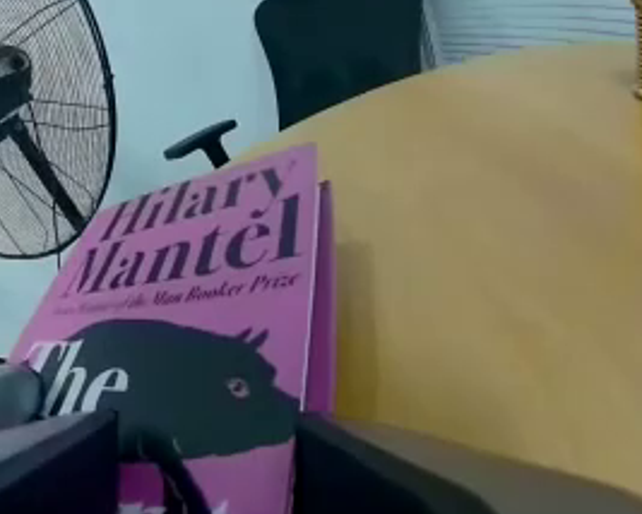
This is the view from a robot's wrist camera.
Q: Could you estimate how far the pink book located at (207,246) is from the camera? A rough figure will do. Answer in a sentence.
A: Along the camera's viewing axis, the pink book located at (207,246) is 133 millimeters out.
Q: Can you tell me which is farther away, the spot at pixel (369,147) or the spot at pixel (229,10)? Answer in a sentence.
A: Out of the spot at pixel (369,147) and the spot at pixel (229,10), the one further from the camera is the spot at pixel (229,10).
Q: The spot at pixel (94,296) is how far from the camera? A rough figure will do. Answer in a sentence.
A: From the viewpoint of this photo, the spot at pixel (94,296) is 130 millimeters away.
Q: What's the depth of the spot at pixel (318,469) in this frame? A rough figure will do. Answer in a sentence.
A: Seen from the camera, the spot at pixel (318,469) lies at a depth of 84 millimeters.
